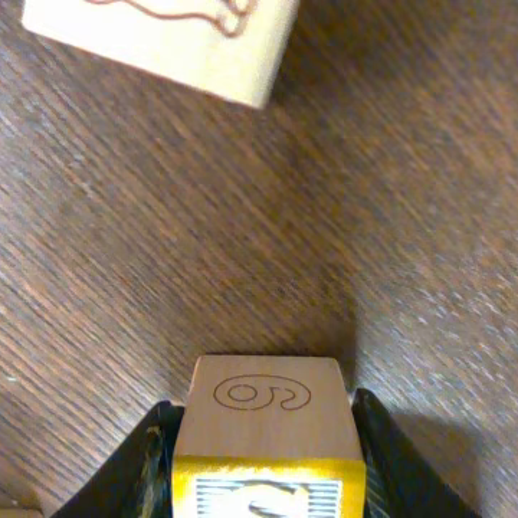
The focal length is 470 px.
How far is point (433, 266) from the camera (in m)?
0.095
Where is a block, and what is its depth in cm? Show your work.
Position in the image: (269, 461)
Edges: (179, 436), (357, 436)
Size in pixels = 357 - 179 = 178 px
Real size ≈ 2.9 cm
Depth = focal length × real size / size in pixels = 470 × 2.9 / 178 = 7.7 cm
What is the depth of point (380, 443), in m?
0.071
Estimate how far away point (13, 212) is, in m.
0.092
